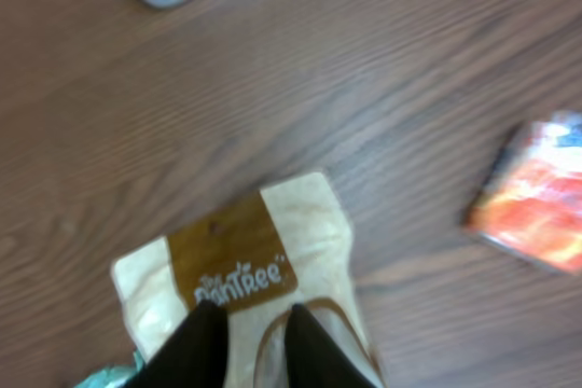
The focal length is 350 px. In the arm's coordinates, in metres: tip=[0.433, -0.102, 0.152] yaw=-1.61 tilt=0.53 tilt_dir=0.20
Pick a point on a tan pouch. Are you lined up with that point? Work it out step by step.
Tan pouch: pixel (252, 253)
Going straight down, the gripper lands at: (277, 264)
Gap right in the picture ≈ -0.015 m
Gap up in the picture ≈ 0.005 m
Picture right, in the arm's axes = (cos(yaw), sin(yaw)) = (cos(-1.61), sin(-1.61)) = (-0.039, -0.999)
Picture up, in the arm's axes = (-sin(yaw), cos(yaw)) = (0.999, -0.039)
Move = gap right * picture right + gap up * picture up = -0.015 * (-0.039, -0.999) + 0.005 * (0.999, -0.039) = (0.006, 0.015) m
Target = tip + move = (0.433, -0.102) + (0.006, 0.015) = (0.439, -0.087) m
Length of the move = sqrt(0.006^2 + 0.015^2) = 0.016 m
Lined up (within 0.02 m)? 0.016 < 0.02, so yes
